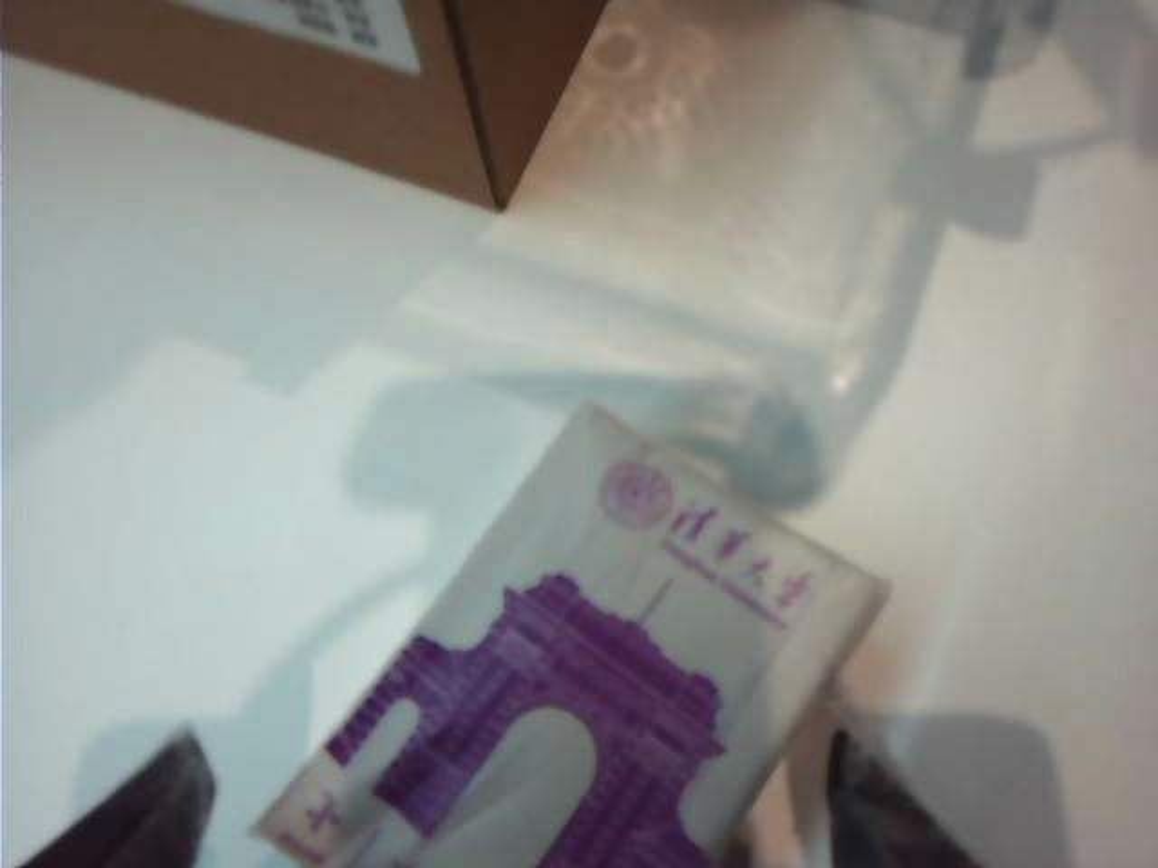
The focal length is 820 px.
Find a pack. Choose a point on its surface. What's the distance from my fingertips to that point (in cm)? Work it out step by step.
Where the fingertips would meet: pixel (514, 765), depth: about 9.5 cm
Pack: pixel (579, 707), depth: about 10.2 cm
Ahead = object depth - fingertip depth = 10.2 - 9.5 = 0.7 cm
Right of the fingertips: about 0.7 cm
Down from the fingertips: about -0.4 cm
Straight-line distance = sqrt(ahead^2 + right^2 + down^2) = sqrt(0.7^2 + 0.7^2 + (-0.4)^2) = 1.1 cm
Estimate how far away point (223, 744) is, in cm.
13.3
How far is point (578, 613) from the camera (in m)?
0.106
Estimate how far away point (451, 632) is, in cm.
10.6
